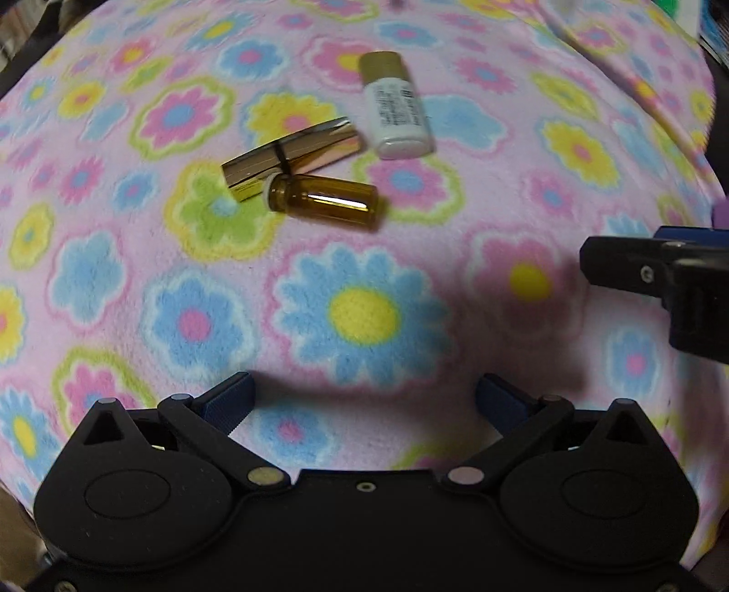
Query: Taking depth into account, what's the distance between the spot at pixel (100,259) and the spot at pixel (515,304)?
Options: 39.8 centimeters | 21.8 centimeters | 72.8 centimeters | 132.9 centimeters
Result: 21.8 centimeters
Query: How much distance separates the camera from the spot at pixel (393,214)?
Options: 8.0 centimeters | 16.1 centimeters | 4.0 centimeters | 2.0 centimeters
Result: 16.1 centimeters
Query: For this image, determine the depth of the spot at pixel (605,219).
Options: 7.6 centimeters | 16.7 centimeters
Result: 16.7 centimeters
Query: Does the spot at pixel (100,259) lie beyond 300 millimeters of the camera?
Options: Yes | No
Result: No
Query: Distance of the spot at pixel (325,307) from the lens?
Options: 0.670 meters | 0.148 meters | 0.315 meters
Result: 0.148 meters
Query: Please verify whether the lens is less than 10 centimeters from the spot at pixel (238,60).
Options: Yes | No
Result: No
